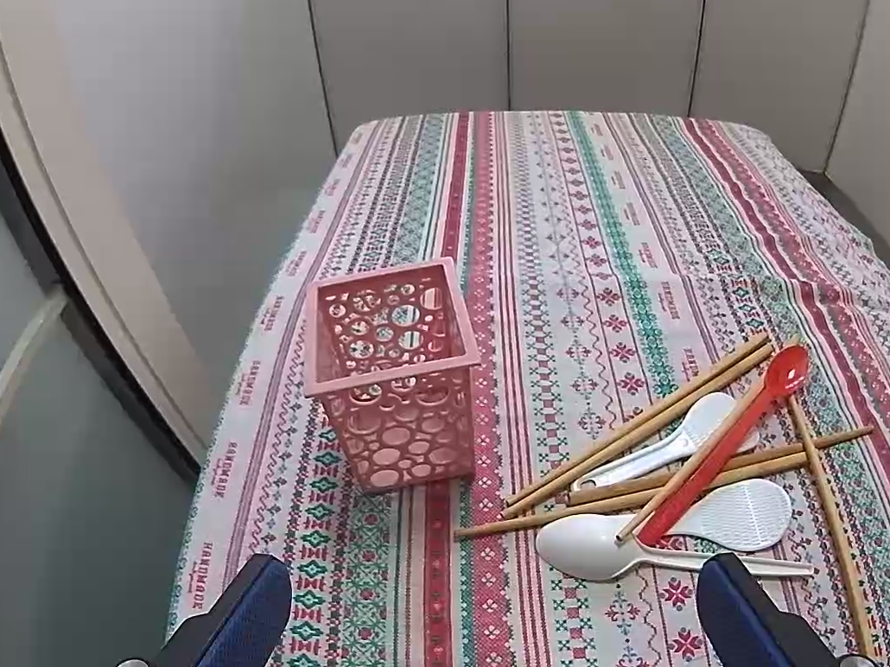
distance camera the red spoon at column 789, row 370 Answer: 32.5 centimetres
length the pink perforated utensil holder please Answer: 11.8 centimetres
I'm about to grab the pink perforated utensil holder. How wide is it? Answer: 7.6 centimetres
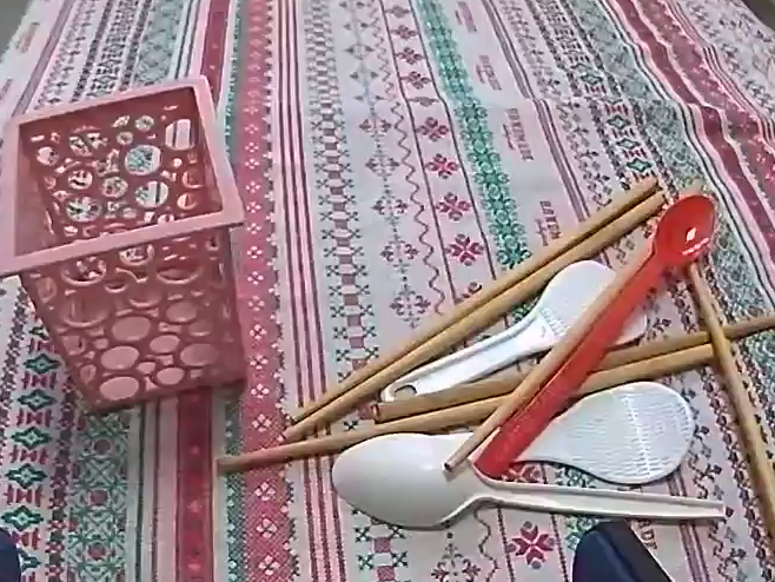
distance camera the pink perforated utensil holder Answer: 28.6 centimetres
